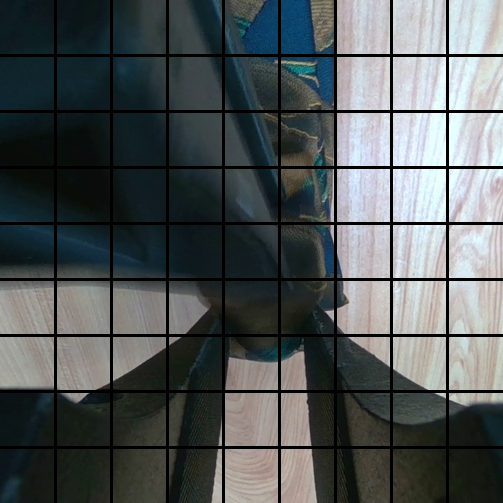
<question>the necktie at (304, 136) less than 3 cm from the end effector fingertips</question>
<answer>no</answer>
